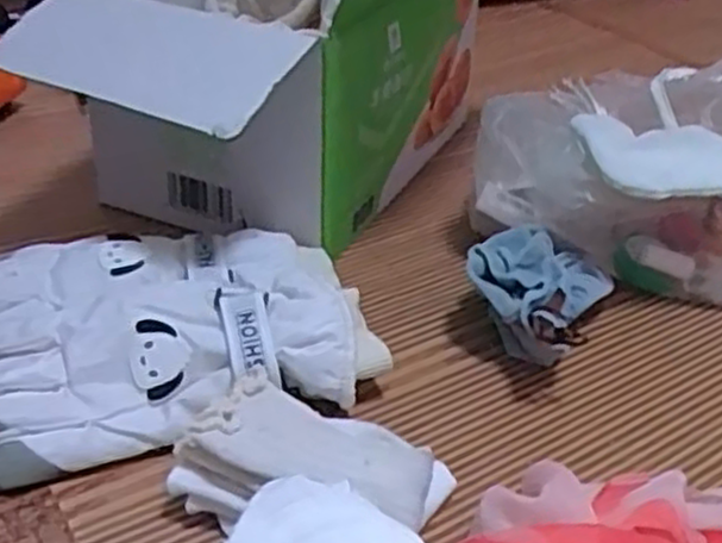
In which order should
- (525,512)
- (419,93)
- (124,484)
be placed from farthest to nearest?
(419,93)
(124,484)
(525,512)

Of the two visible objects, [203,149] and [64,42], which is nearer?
[64,42]

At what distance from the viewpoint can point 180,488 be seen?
0.463 metres

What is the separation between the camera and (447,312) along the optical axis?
2.118 feet

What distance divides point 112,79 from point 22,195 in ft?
0.866

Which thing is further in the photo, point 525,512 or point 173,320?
point 173,320

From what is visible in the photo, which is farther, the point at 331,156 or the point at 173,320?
the point at 331,156

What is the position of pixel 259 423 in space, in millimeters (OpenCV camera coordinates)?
(-53, 80, 475)

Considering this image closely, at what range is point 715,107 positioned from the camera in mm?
830

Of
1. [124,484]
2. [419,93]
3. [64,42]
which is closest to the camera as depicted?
[124,484]

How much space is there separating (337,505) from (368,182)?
1.189 feet

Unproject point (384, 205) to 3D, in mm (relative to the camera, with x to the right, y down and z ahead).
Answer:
(20, -56, 753)

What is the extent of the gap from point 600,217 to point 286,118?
24.5cm

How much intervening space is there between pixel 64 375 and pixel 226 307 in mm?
97

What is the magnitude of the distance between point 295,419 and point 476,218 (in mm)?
271

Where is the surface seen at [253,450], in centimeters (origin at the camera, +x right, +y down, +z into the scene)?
(-5.4, 9.1, 46.1)

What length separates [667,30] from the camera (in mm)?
1119

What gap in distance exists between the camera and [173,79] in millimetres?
529

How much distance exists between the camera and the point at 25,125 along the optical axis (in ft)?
2.871

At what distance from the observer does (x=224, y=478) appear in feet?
1.501

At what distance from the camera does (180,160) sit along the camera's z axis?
0.683 m

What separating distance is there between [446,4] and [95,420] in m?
0.437

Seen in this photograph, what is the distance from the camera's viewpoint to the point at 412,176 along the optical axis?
79.9 cm
